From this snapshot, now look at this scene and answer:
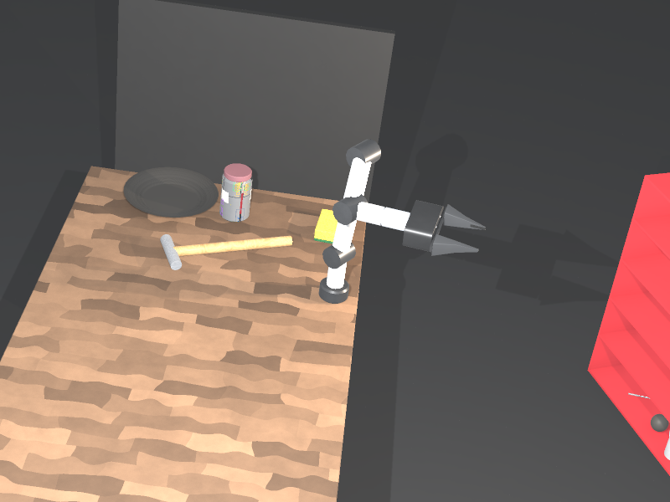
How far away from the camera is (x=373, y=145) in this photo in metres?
2.74

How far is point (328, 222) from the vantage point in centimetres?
317.4

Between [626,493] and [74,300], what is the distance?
6.223ft

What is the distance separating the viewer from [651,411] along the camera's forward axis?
4.22 metres

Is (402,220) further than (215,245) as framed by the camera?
No

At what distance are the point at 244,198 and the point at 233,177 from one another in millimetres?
66

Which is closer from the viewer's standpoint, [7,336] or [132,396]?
[132,396]

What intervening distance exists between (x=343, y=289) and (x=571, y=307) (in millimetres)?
1911

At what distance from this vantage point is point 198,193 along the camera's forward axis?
326.4 centimetres

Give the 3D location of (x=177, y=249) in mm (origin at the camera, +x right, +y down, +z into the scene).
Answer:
(-370, -3, 3020)

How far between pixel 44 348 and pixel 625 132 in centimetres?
375.2

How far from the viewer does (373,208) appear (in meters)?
2.66

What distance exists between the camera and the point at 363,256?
4778mm

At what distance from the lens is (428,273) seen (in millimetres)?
4737

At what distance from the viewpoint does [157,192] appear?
3249 mm

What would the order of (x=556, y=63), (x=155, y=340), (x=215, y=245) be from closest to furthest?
(x=155, y=340) → (x=215, y=245) → (x=556, y=63)

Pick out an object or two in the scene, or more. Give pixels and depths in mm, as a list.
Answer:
- hammer (218, 247): 3052 mm
- plate (171, 192): 3259 mm

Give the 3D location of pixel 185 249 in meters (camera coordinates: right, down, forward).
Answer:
(-0.351, -0.003, 3.026)
